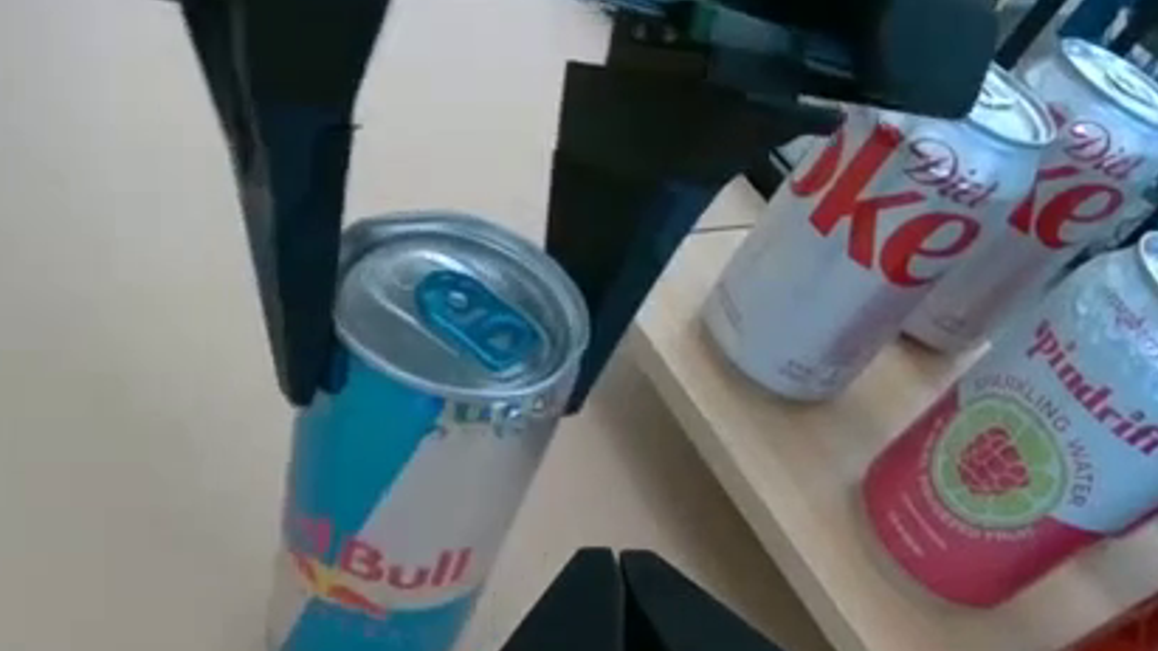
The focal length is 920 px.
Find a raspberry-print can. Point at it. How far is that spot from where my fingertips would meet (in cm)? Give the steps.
Where the fingertips would meet: at (624, 589), depth ≈ 10.9 cm
Raspberry-print can: at (1086, 429), depth ≈ 25.3 cm
Forward = object depth − fingertip depth = 25.3 − 10.9 = 14.4 cm
Right of the fingertips ≈ 14.3 cm
Down from the fingertips ≈ -2.0 cm
Distance = √(forward² + right² + down²) = √(14.4² + 14.3² + (-2.0)²) = 20.4 cm
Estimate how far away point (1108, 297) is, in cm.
24.8
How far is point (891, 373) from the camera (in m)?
0.396
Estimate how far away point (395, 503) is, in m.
0.170
